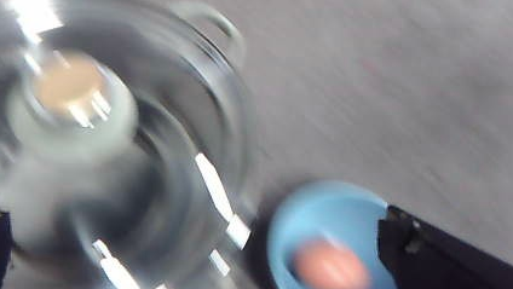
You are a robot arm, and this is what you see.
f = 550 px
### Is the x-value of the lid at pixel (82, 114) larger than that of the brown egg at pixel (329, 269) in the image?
no

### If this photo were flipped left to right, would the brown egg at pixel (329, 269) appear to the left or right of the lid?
left

